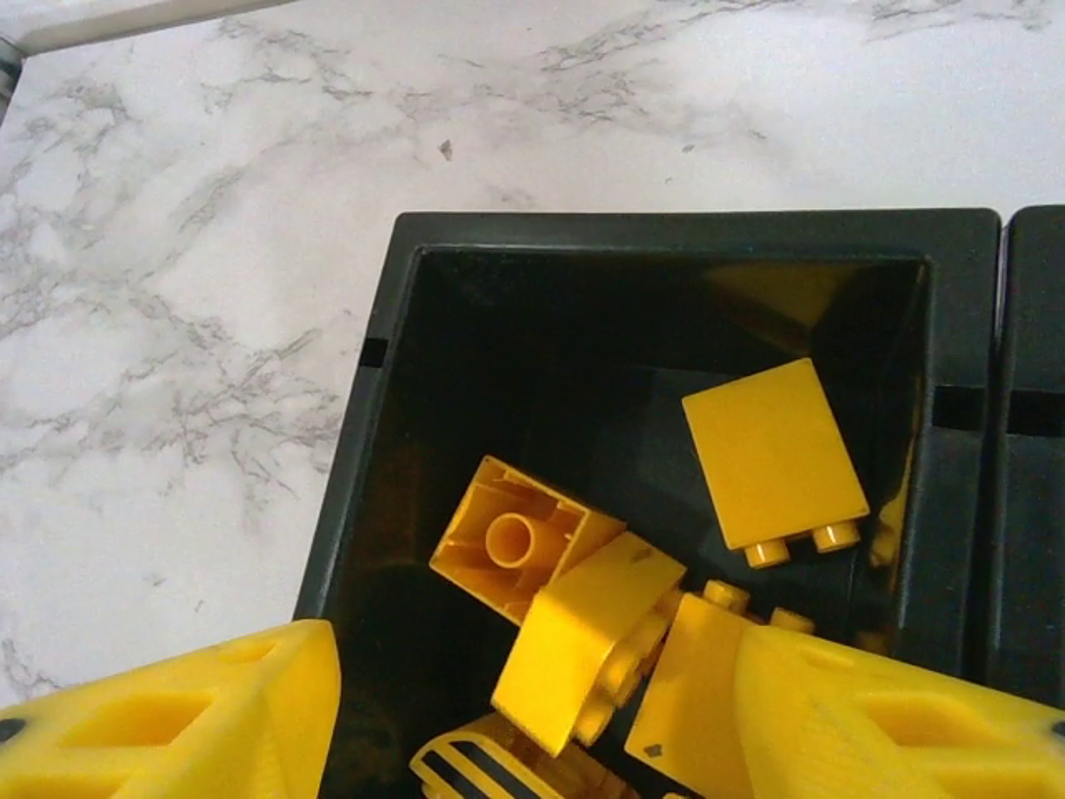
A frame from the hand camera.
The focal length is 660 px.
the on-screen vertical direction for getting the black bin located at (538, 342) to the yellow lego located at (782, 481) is down
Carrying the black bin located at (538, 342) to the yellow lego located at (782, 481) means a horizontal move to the right in the frame.
